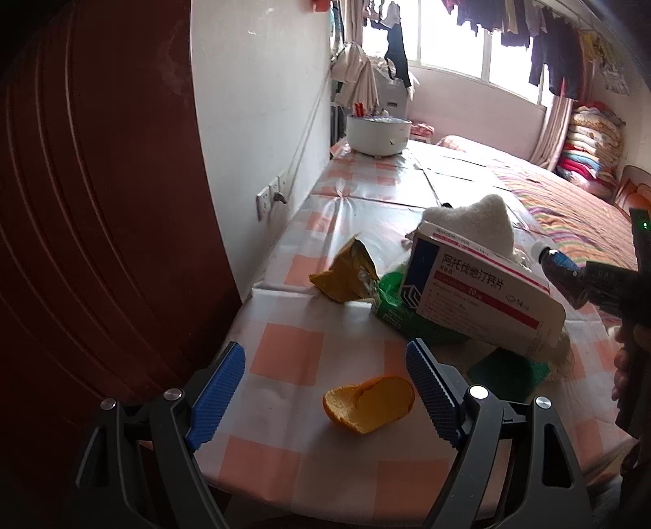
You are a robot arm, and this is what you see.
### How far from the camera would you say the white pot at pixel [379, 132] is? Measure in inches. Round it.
24 in

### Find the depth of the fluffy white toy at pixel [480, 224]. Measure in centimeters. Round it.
20 cm

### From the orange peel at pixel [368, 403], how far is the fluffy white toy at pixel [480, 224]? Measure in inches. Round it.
7 in

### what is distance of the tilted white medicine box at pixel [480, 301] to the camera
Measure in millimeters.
171 mm

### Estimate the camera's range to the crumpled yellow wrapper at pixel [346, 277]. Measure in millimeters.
237 mm

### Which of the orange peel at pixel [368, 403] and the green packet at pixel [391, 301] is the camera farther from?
the green packet

